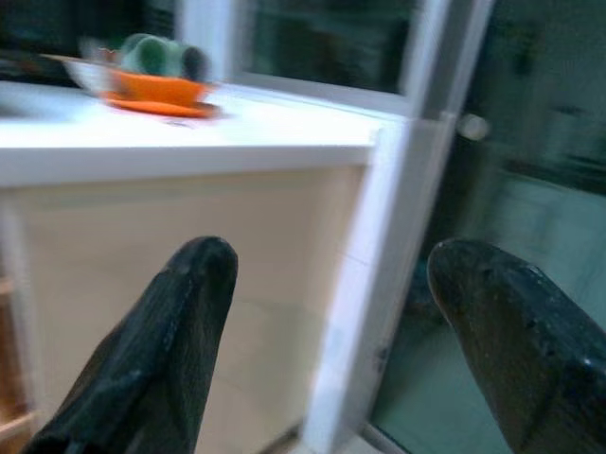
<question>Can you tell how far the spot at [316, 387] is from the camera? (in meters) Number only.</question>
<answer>0.947</answer>
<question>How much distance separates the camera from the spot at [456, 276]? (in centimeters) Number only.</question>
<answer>8.8</answer>
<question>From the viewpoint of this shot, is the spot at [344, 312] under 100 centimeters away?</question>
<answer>yes</answer>
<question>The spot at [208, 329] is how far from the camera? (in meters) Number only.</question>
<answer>0.080</answer>
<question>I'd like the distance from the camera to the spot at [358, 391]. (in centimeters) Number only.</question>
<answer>96.8</answer>
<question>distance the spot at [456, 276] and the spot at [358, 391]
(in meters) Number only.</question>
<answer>0.978</answer>
